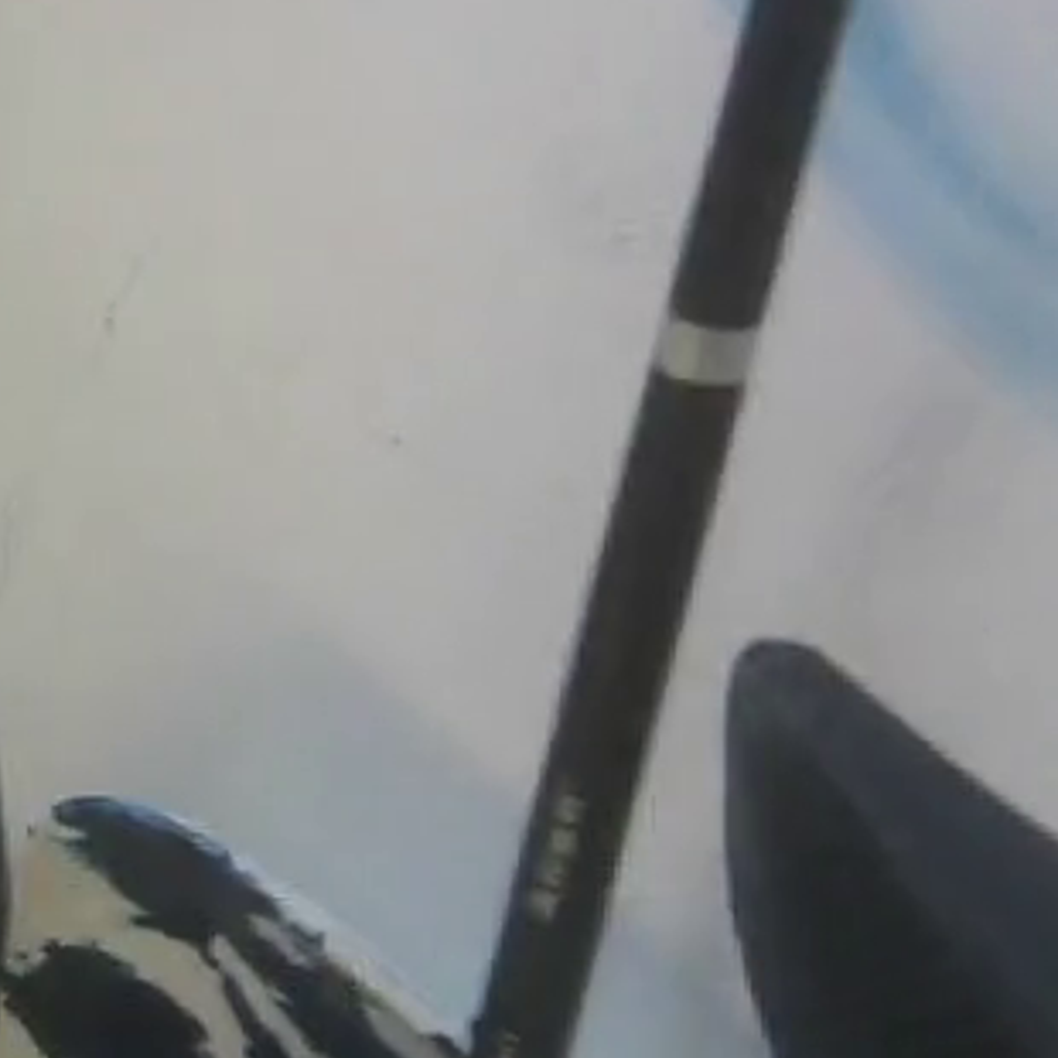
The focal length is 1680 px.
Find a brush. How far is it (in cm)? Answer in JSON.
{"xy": [704, 349], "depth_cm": 19.7}
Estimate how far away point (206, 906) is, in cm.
23.1
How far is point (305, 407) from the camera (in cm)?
23.8
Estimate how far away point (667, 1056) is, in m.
0.20
